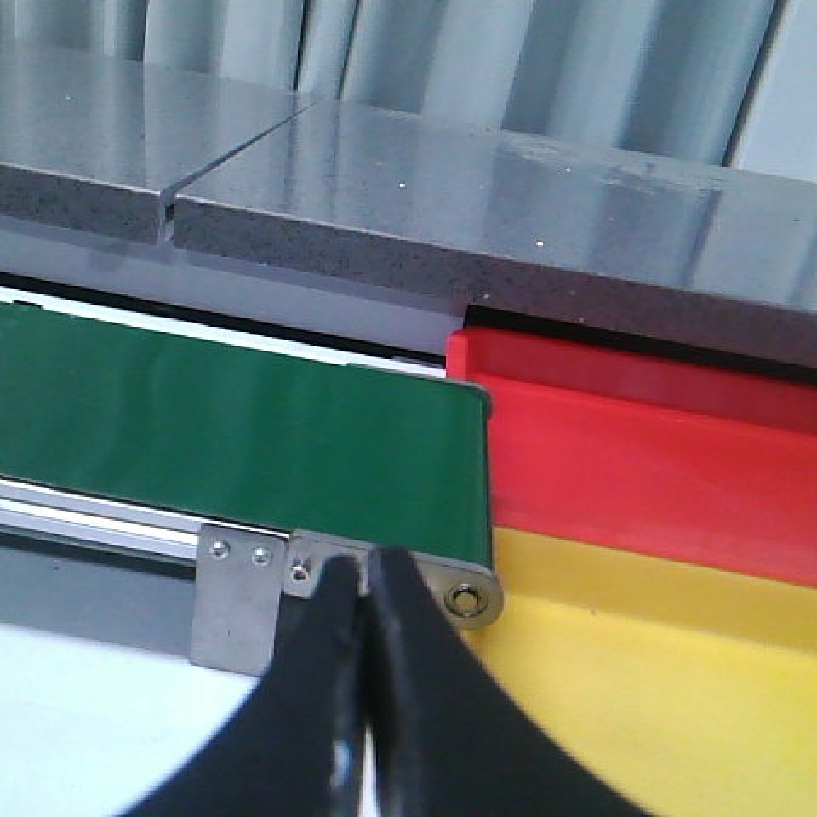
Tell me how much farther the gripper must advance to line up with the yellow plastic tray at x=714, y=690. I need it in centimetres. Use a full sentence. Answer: Along the tool axis, the yellow plastic tray at x=714, y=690 sits beyond the tool tip by 19.9 centimetres.
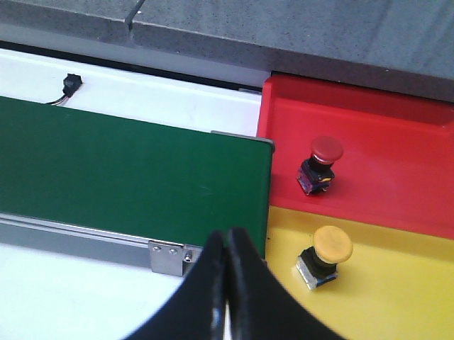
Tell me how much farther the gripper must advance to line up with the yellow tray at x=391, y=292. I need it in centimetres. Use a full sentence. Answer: Along the tool axis, the yellow tray at x=391, y=292 sits beyond the tool tip by 21.7 centimetres.
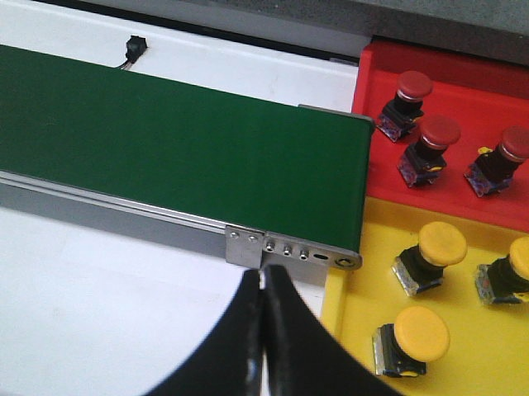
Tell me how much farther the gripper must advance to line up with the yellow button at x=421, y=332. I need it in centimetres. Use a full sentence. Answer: Along the tool axis, the yellow button at x=421, y=332 sits beyond the tool tip by 13.3 centimetres.
